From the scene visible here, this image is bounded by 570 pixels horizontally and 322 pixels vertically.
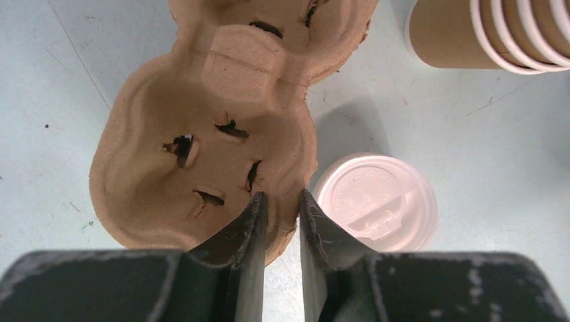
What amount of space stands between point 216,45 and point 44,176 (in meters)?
0.189

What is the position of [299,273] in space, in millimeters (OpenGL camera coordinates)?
(12, -106, -275)

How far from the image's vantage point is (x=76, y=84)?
0.697ft

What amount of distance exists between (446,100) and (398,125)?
5.1 cm

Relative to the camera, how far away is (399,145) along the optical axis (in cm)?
26.4

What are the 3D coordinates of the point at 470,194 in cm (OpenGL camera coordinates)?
(18.5, -3.2, -28.8)

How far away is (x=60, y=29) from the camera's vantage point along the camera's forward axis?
0.667ft

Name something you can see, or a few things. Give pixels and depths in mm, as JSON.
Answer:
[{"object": "takeout coffee", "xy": [376, 211], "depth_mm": 235}, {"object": "pulp cup carrier", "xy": [201, 134], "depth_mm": 166}]

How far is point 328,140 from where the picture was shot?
252mm

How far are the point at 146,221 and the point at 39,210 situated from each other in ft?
0.478

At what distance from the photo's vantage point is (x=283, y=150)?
148mm

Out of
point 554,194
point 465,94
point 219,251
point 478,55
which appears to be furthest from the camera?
point 554,194

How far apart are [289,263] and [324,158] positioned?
0.104m

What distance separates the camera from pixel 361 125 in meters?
0.254

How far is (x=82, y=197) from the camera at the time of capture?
23.0 cm

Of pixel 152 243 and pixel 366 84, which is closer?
pixel 152 243

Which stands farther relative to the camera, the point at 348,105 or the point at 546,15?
the point at 348,105

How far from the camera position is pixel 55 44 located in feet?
0.672
